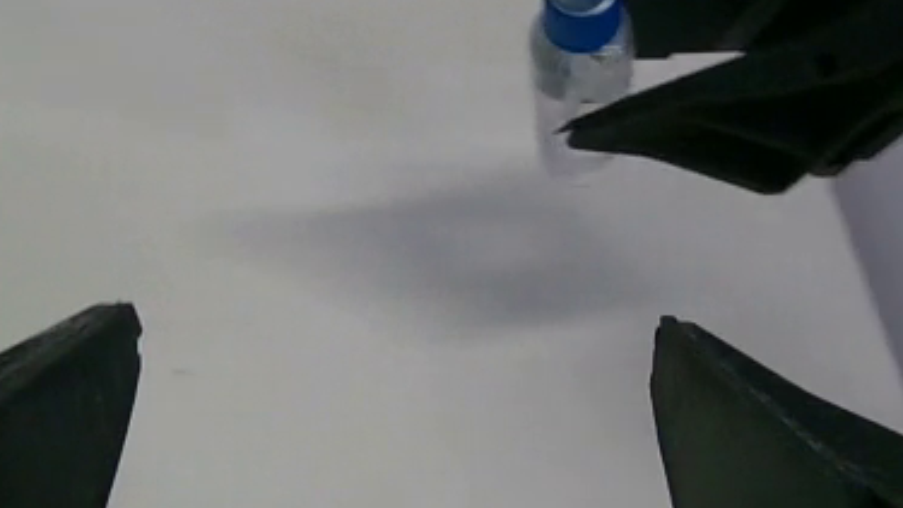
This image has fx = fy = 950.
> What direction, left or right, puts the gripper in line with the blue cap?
right
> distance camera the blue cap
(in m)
0.258 m
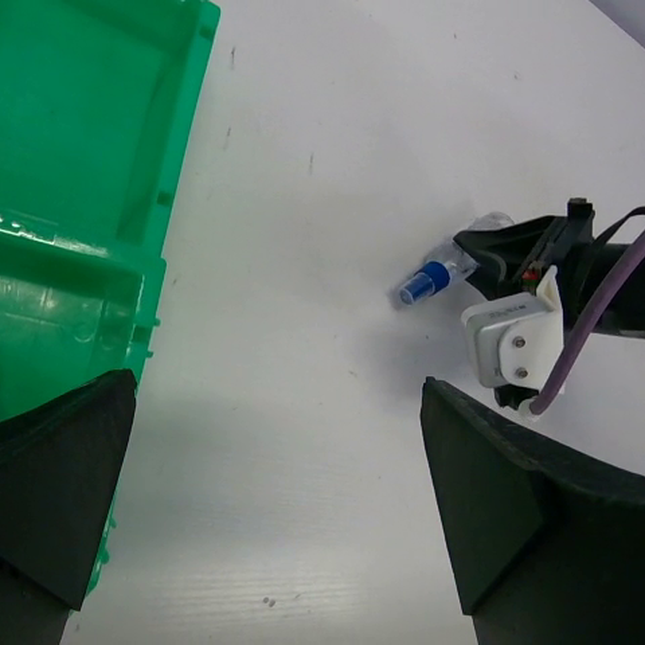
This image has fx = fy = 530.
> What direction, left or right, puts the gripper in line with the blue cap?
right
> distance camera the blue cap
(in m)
0.392 m
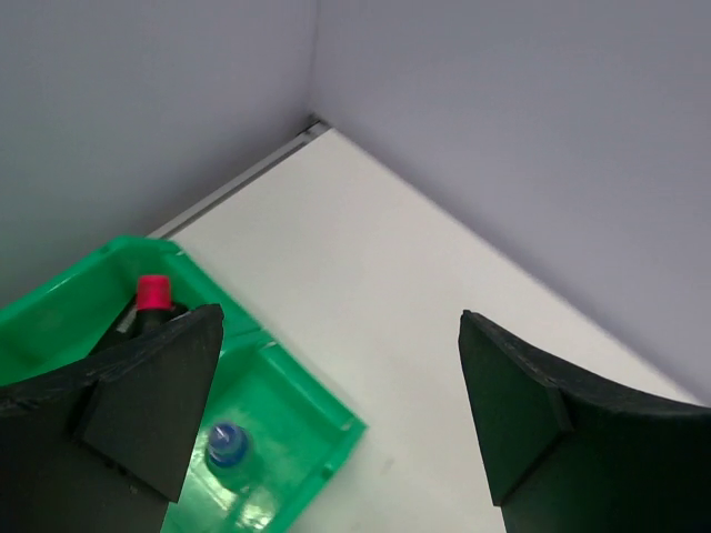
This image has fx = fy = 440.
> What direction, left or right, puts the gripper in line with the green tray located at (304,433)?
left
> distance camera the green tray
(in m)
0.364 m
